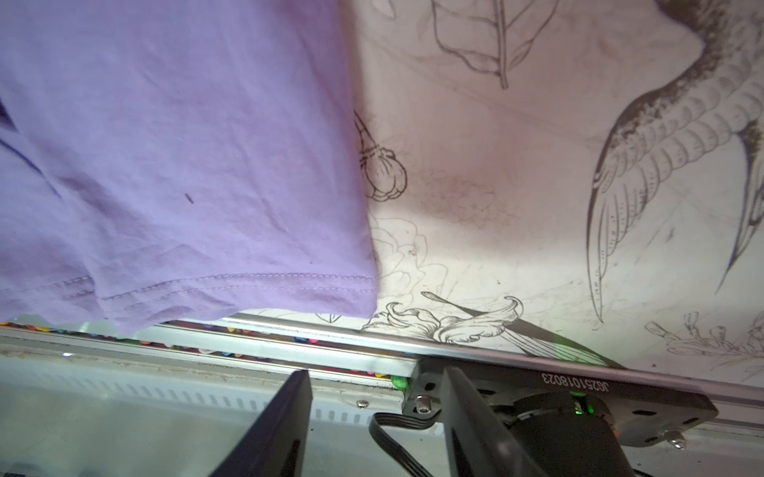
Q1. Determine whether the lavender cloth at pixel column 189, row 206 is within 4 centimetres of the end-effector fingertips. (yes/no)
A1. No

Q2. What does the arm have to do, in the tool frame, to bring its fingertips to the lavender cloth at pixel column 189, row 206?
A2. 8.2 centimetres left; 4.6 centimetres up; 4.6 centimetres forward

